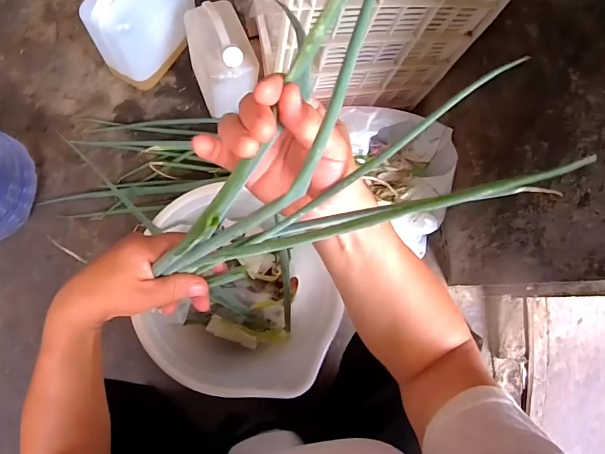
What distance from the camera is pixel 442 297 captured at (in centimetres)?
36.3

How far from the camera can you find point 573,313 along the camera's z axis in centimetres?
89.9

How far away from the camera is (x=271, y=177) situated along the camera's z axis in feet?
1.01

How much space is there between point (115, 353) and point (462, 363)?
62.5 cm

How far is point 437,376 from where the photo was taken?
34.8 cm

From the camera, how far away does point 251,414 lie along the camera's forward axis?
0.60 metres

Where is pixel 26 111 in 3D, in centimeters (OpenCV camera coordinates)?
(-57.3, -24.6, 74.9)

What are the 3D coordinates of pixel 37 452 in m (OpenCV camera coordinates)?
(-0.224, 0.212, 0.296)

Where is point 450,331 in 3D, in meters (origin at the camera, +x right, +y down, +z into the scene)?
(0.135, 0.091, 0.361)

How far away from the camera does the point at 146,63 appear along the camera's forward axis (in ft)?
2.20

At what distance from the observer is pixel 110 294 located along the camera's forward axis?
0.31 meters

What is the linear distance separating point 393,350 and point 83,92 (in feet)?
2.51

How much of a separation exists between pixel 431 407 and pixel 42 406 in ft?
1.10

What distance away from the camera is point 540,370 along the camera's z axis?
0.87m

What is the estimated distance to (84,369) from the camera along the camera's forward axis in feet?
1.05

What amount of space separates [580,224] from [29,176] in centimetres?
89.4
